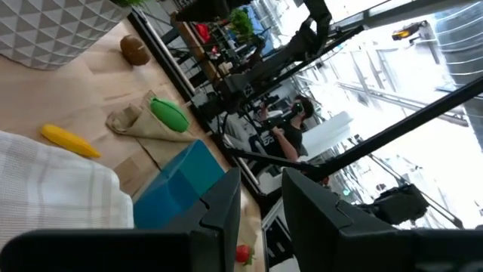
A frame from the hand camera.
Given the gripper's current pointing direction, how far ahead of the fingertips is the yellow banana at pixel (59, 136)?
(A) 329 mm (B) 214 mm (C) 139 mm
C
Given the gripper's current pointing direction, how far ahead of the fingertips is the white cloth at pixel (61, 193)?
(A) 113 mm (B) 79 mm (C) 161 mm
B
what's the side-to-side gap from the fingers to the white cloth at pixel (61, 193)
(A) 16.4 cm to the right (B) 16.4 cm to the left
B
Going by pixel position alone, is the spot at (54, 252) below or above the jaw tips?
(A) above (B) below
B
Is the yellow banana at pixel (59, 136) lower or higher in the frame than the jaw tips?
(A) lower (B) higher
B
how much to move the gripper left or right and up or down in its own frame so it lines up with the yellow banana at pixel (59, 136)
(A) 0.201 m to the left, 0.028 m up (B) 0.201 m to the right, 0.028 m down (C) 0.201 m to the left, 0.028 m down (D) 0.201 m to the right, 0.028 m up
C
